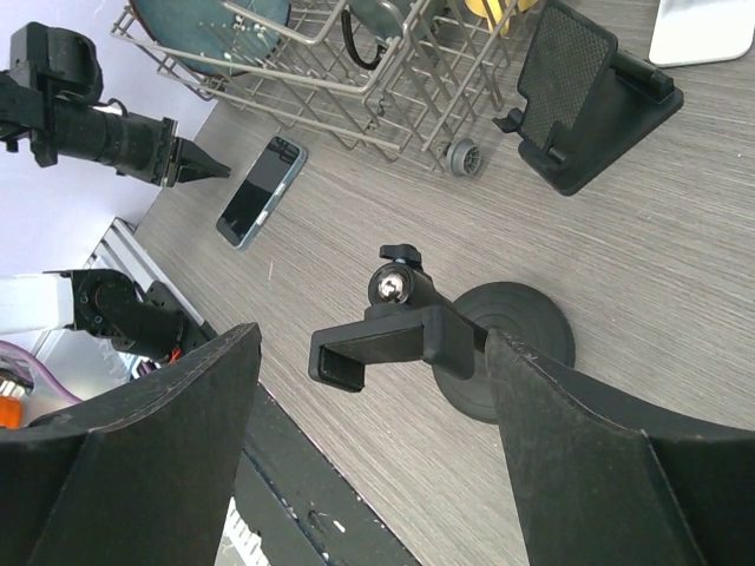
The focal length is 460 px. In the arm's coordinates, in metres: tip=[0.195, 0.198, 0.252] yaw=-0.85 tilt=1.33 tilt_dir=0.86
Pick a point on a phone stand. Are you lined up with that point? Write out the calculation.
Phone stand: pixel (409, 324)
Spot straight below the gripper: (428, 366)
Gap right in the image: about -0.006 m
Gap up in the image: about 0.017 m
Image right, in the arm's axes = (cos(yaw), sin(yaw)) = (cos(-0.85), sin(-0.85)) = (0.660, -0.751)
Image up, in the arm's axes = (-sin(yaw), cos(yaw)) = (0.751, 0.660)
Move = gap right * image right + gap up * image up = -0.006 * (0.660, -0.751) + 0.017 * (0.751, 0.660) = (0.009, 0.016) m
Goal = tip + move = (0.195, 0.198) + (0.009, 0.016) = (0.204, 0.214) m
Distance to move = sqrt(0.009^2 + 0.016^2) = 0.018 m
Lined up (within 0.02 m)? 0.018 < 0.02, so yes
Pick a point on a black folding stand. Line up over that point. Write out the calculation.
Black folding stand: pixel (559, 129)
Spot straight below the gripper: (428, 366)
Gap right in the image: about 0.056 m
Gap up in the image: about 0.193 m
Image right, in the arm's axes = (cos(yaw), sin(yaw)) = (cos(-0.85), sin(-0.85)) = (0.660, -0.751)
Image up, in the arm's axes = (-sin(yaw), cos(yaw)) = (0.751, 0.660)
Move = gap right * image right + gap up * image up = 0.056 * (0.660, -0.751) + 0.193 * (0.751, 0.660) = (0.182, 0.085) m
Goal = tip + move = (0.195, 0.198) + (0.182, 0.085) = (0.377, 0.283) m
Distance to move = sqrt(0.182^2 + 0.085^2) = 0.201 m
Lined up to begin with (within 0.02 m)? 0.201 >= 0.02, so no
